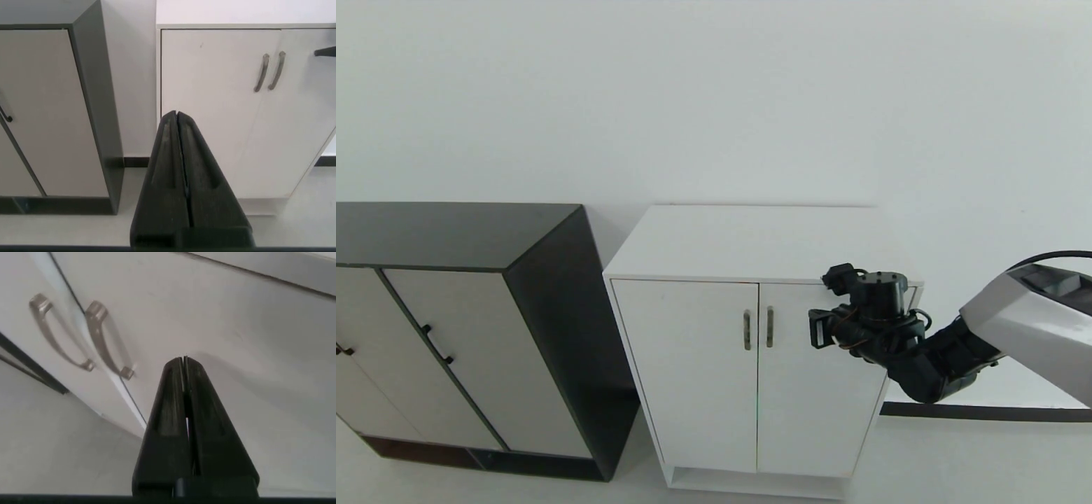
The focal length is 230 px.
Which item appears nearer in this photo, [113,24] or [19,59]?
[19,59]

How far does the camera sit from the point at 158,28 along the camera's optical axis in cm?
49.0

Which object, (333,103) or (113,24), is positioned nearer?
(333,103)

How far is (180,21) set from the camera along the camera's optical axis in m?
0.504

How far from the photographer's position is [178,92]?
598 millimetres

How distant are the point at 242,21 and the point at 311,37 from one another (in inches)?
6.05

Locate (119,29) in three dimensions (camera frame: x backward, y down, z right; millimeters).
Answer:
(-780, -326, -167)

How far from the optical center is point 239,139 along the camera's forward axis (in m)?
0.711

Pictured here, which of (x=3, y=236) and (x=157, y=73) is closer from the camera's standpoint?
(x=157, y=73)

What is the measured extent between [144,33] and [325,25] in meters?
0.514

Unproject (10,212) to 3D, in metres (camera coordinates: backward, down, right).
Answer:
(-0.990, 0.388, -0.708)

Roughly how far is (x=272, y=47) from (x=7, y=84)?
2.130 feet

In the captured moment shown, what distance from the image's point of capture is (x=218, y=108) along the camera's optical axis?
63.3 centimetres

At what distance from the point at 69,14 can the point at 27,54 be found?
0.463 ft

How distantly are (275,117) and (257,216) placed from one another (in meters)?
0.571

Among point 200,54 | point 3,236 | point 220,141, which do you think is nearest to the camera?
point 200,54

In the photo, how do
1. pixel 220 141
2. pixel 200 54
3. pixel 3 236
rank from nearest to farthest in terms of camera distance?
pixel 200 54 < pixel 220 141 < pixel 3 236

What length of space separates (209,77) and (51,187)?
71.5 cm

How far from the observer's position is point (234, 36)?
507mm

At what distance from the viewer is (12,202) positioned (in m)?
0.968

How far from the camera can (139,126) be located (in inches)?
41.28

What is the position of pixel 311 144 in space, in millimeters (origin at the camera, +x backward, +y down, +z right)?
(-721, 57, 435)

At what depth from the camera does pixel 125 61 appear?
0.852 metres
